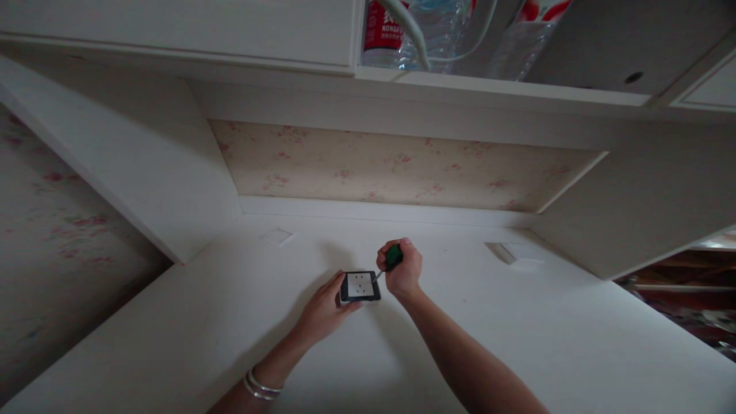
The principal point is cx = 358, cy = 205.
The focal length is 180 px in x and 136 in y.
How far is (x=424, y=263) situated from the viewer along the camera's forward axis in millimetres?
593

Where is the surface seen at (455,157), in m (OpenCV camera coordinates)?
(0.308, -0.202, 0.565)

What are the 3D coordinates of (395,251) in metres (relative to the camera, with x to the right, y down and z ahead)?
(0.060, 0.096, 0.287)

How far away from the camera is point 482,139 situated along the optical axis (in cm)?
51.3

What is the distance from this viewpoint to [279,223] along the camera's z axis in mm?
626

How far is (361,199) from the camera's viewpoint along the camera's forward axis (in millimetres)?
680

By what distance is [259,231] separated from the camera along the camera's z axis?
0.594 meters

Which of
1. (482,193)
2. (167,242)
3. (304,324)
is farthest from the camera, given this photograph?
(482,193)

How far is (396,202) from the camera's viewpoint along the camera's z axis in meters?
0.689

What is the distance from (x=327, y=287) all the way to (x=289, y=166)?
0.476 m

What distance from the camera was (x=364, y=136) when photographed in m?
0.513

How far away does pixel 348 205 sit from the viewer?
2.244 ft

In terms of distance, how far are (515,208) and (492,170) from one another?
0.962 feet

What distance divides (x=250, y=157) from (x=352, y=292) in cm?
58.2

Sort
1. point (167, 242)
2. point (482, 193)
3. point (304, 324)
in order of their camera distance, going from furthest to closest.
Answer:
point (482, 193) → point (167, 242) → point (304, 324)

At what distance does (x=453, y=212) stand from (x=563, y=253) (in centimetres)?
41.3

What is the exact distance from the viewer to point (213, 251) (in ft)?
1.691

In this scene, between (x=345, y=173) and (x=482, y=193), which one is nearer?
(x=345, y=173)

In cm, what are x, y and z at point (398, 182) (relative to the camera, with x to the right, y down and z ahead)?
(14.1, -11.1, 62.4)

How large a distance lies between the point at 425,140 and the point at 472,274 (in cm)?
56.8

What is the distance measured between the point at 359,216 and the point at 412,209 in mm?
212

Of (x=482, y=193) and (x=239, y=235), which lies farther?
(x=482, y=193)
